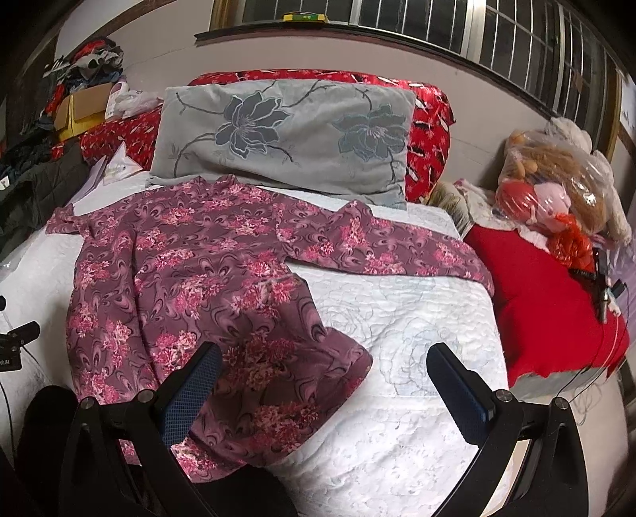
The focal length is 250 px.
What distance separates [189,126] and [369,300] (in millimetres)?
531

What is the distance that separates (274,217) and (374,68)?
2.168 feet

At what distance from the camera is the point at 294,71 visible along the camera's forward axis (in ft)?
1.475

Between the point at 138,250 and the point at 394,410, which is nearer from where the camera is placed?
the point at 394,410

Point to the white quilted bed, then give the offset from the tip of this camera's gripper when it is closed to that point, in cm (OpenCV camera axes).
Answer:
(417,326), offset (11.9, 3.5, 14.8)

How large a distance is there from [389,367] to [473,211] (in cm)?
58.7

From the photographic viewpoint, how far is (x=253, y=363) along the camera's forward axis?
0.672 feet

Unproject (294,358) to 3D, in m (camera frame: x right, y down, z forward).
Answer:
(-0.023, 0.080, 0.203)

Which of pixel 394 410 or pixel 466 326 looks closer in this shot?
pixel 394 410

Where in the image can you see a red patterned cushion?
(429, 123)

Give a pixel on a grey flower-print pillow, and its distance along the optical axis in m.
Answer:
[286, 135], 0.441 m

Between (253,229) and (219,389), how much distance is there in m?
0.253

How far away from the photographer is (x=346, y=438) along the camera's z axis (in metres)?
0.186

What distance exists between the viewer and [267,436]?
17.2 centimetres

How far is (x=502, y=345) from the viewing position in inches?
14.10

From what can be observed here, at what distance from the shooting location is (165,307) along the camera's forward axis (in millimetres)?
232

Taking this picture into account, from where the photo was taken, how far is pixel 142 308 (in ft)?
0.757

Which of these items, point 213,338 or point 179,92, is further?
point 179,92

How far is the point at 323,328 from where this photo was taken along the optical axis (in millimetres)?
175

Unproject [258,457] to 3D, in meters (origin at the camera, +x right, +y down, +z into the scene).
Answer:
(-0.056, 0.170, 0.164)
